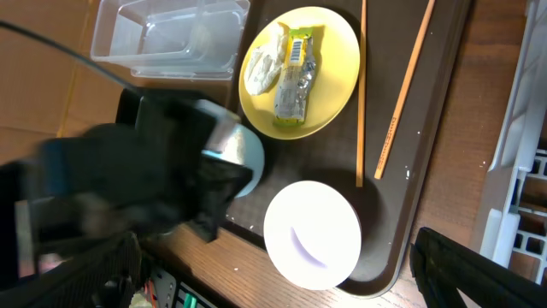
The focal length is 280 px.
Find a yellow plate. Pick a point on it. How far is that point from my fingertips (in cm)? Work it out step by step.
Where the fingertips would meet: pixel (270, 254), depth: about 9.5 cm
Yellow plate: pixel (335, 46), depth: about 35.8 cm
Forward = object depth - fingertip depth = 35.8 - 9.5 = 26.3 cm
Right of the fingertips: about 8.4 cm
Down from the fingertips: about -17.2 cm
Distance = sqrt(forward^2 + right^2 + down^2) = sqrt(26.3^2 + 8.4^2 + (-17.2)^2) = 32.5 cm
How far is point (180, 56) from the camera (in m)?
0.410
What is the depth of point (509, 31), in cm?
26.9
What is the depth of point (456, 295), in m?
0.081
